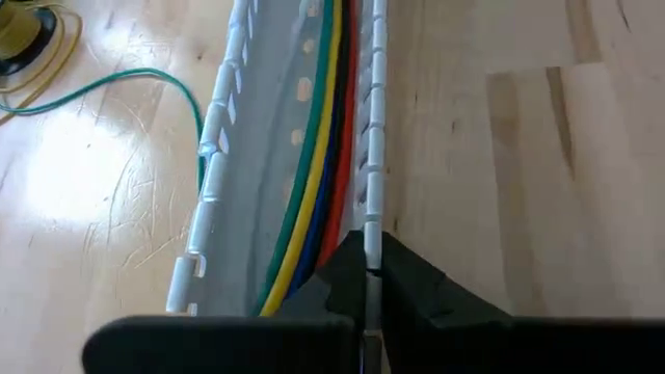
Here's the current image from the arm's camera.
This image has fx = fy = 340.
### Looking at this photo, what's the depth of the point at (298, 144)? No need to be exact.
15 centimeters.

### I want to know how far the point at (517, 189) is from the camera. No need to be exact.
I'd say 13 centimeters.

### Give me the range from the camera to the point at (68, 221). No need to be exact.
19 centimeters from the camera.

### Can you tell if the point at (54, 238) is more than 40 centimeters away from the camera?
no

### If you measured straight from the point at (384, 268) to the point at (517, 189) with a ruler, what would you get? No need to be exact.
Roughly 7 centimeters in a straight line.

### I'm trying to figure out how much farther back the point at (507, 118) is than the point at (384, 268). Any idea? No need to be exact.
It's 5 centimeters farther away.

### Checking: how far is the point at (26, 116) from my camera right now? No need to be exact.
I'd say 23 centimeters.

